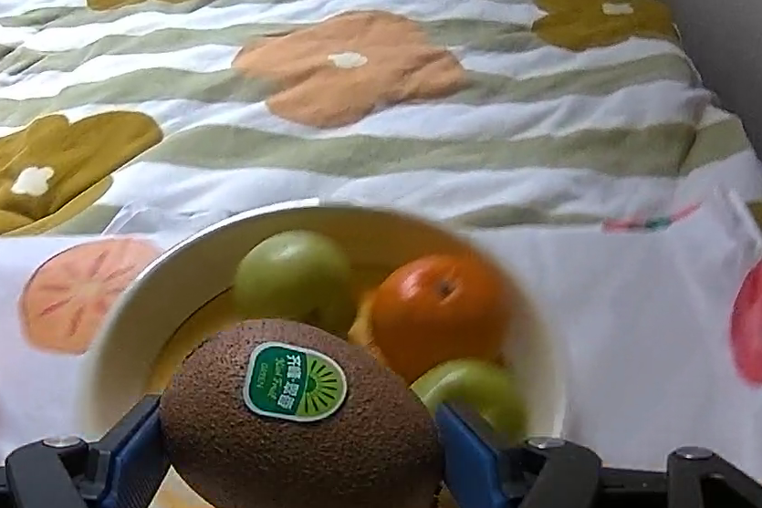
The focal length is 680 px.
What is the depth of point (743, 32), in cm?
84.9
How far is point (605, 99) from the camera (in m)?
0.72
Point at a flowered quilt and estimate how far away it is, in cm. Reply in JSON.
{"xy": [479, 77], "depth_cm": 80.1}
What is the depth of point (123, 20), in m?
1.00
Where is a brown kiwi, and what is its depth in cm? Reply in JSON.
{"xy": [358, 476], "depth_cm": 11.5}
